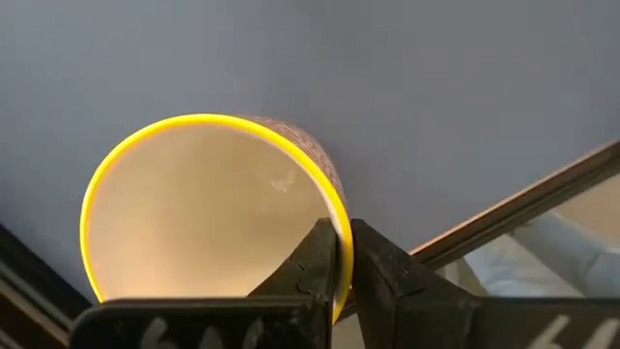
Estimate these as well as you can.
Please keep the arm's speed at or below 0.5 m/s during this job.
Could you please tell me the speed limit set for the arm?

The arm's speed limit is 0.5 m/s.

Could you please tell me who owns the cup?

The photo can't show that.

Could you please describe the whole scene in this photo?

A black gripper is holding the edge of a cup with a yellow rim and a pale inside, in front of a plain grey surface. A dark strip crosses the lower right, with some pale, blurry items beyond it.

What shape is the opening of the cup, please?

Round.

camera to the cream patterned mug seen at (x=214, y=213) distance pls
(Unit: cm) Number only.

13.7

